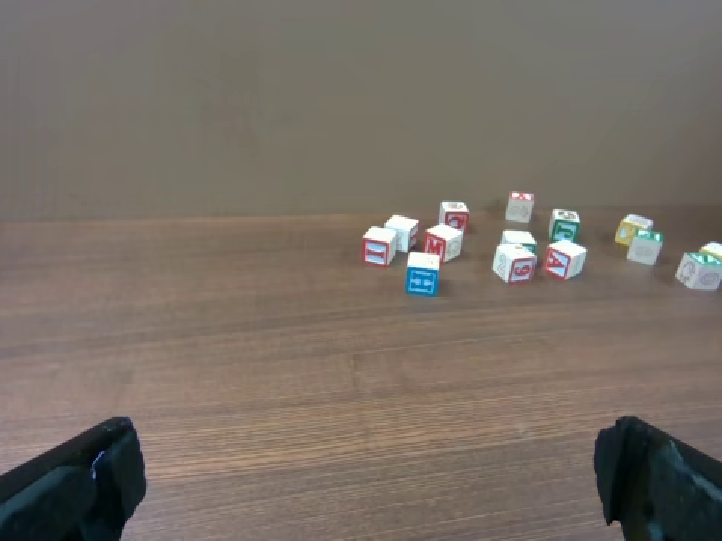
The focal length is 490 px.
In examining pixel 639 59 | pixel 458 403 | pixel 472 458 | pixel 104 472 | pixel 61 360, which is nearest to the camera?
pixel 104 472

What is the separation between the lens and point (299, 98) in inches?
21.81

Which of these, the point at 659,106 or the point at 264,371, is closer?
the point at 264,371

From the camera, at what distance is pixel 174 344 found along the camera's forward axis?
1.286ft

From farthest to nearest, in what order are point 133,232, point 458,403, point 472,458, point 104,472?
point 133,232
point 458,403
point 472,458
point 104,472

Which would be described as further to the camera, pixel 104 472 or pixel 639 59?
pixel 639 59

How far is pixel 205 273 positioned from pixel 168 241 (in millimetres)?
86

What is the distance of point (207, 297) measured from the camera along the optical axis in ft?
1.48

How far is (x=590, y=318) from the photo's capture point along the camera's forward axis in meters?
0.45

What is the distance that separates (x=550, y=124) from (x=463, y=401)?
42.7 centimetres

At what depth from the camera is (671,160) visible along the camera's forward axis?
677 millimetres

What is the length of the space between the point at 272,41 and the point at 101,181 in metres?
0.25

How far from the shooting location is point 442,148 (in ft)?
2.01

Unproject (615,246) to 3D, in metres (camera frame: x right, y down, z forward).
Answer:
(0.311, -0.029, 0.583)

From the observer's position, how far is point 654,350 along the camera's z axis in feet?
1.34

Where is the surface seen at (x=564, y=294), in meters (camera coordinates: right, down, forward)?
(0.203, 0.024, 0.481)

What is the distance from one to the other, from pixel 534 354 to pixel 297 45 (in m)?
0.40

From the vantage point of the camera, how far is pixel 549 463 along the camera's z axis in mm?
304

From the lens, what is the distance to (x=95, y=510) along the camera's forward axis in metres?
0.08

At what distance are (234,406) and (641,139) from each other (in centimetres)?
62.8

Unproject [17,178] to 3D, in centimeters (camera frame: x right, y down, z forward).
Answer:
(-37.9, -10.2, 54.8)

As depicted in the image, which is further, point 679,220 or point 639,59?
point 679,220

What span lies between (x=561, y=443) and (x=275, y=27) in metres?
0.47
